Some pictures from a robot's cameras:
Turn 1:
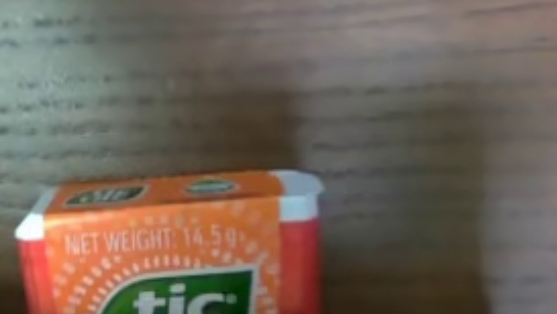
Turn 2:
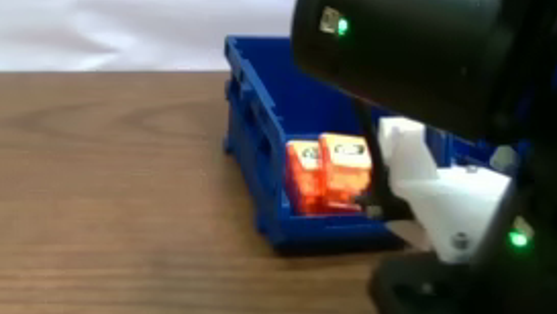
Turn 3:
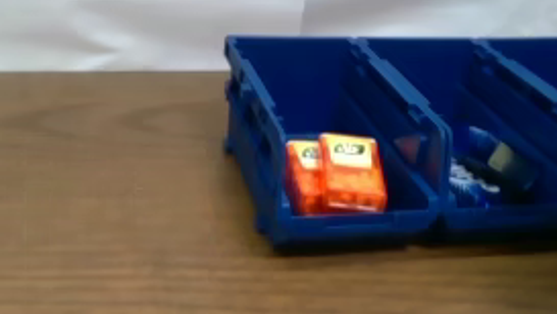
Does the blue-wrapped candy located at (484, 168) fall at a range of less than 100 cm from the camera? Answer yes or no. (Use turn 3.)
Yes.
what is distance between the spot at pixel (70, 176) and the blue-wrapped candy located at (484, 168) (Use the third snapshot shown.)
28.7 cm.
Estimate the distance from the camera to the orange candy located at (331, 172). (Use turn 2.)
40.3 cm.
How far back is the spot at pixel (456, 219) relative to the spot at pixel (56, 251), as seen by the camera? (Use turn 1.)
2.6 cm.
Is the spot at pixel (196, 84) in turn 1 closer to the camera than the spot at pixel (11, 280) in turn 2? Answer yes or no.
Yes.
